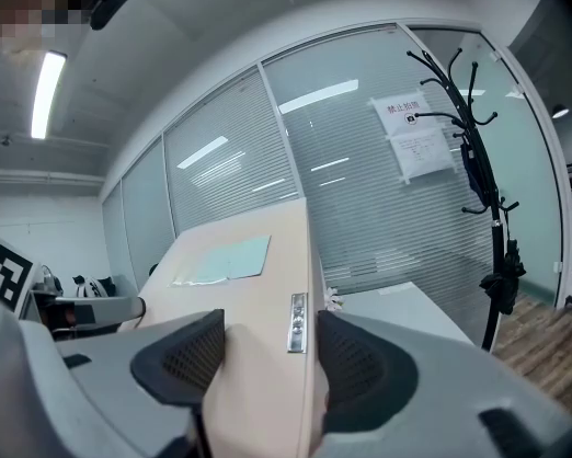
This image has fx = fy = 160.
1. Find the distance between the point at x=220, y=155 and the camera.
101.8 centimetres.
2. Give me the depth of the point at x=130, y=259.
150.2 centimetres.
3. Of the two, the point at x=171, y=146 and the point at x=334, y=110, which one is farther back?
The point at x=171, y=146.
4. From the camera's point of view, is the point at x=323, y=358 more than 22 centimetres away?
No.
